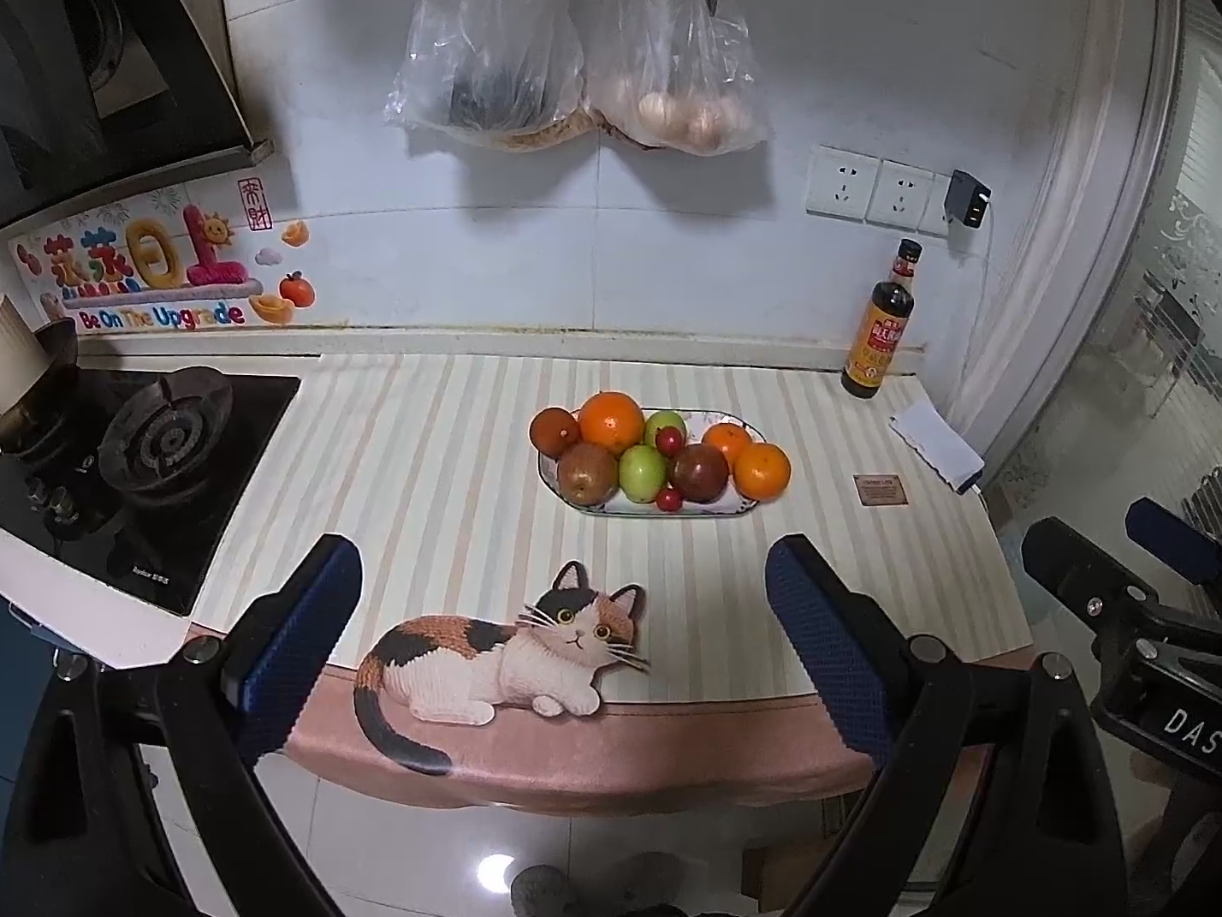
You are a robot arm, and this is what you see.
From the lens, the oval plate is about 0.634 meters away.
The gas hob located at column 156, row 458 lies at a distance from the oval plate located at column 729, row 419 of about 0.790 meters.
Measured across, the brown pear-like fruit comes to 0.064 meters.
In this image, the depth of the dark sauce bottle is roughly 0.615 meters.
